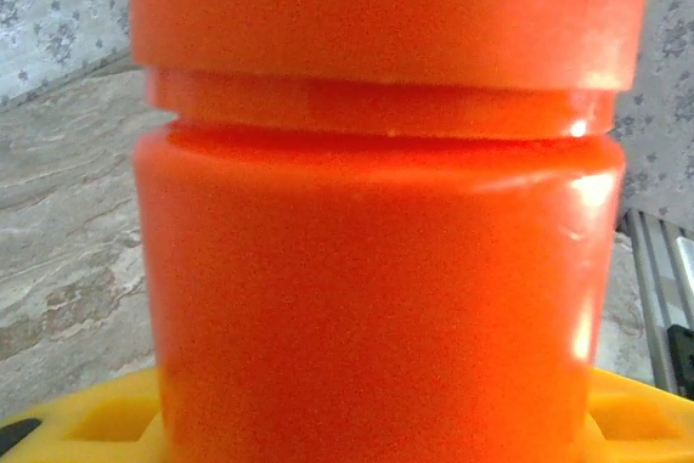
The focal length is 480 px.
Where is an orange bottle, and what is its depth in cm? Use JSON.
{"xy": [378, 187], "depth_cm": 4.3}
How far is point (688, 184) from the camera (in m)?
0.636
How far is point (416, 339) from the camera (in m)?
0.046
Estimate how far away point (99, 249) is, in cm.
40.2
